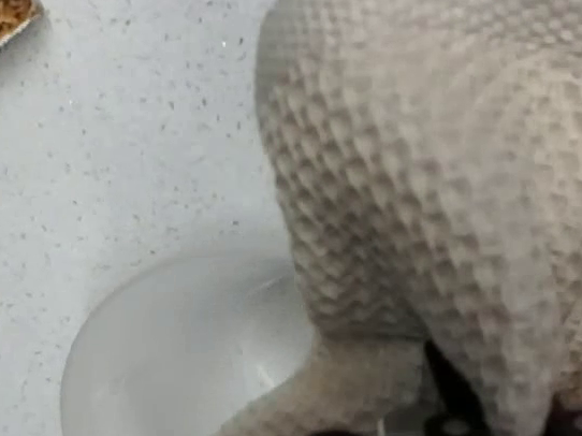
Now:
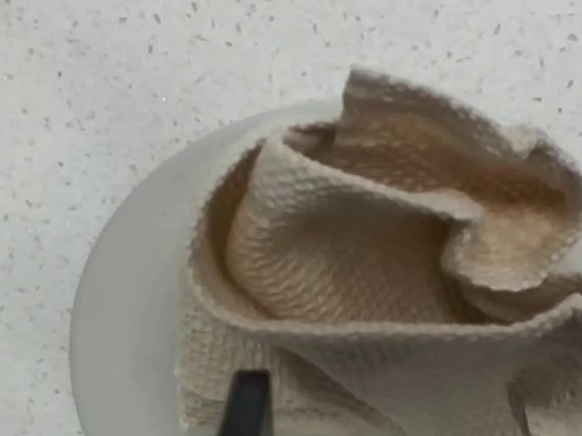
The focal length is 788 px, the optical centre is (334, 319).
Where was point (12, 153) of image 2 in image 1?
[34, 185]
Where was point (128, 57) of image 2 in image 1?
[142, 130]
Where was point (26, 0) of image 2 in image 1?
[62, 68]
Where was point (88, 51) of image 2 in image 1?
[109, 118]
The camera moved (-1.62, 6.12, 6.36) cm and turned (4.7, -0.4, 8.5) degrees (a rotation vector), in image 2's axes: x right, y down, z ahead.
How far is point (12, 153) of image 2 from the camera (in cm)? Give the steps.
Same point in image 1: (34, 185)
Lens distortion: small
Corrected for the turn = (34, 185) rotated by (-4.7, 0.4, -8.5) degrees = (31, 295)
Parallax in y = 295 - 153 = 142 px
Pixels from centre = 295 - 319 = -24 px
Depth = (focal length · move down - pixels from centre · move ahead) / parallax = (788 · 6.12 - (-24) · 6.36) / 142 = (4822.56 - (-152.64)) / 142 = 4975.2 / 142 = 35.0 cm
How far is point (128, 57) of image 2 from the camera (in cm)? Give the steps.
Same point in image 1: (142, 130)
Lens distortion: small
Corrected for the turn = (142, 130) rotated by (-4.7, 0.4, -8.5) degrees = (130, 227)
Parallax in y = 227 - 57 = 170 px
Pixels from centre = 227 - 319 = -92 px
Depth = (focal length · move down - pixels from centre · move ahead) / parallax = (788 · 6.12 - (-92) · 6.36) / 170 = (4822.56 - (-585.12)) / 170 = 5407.68 / 170 = 31.8 cm
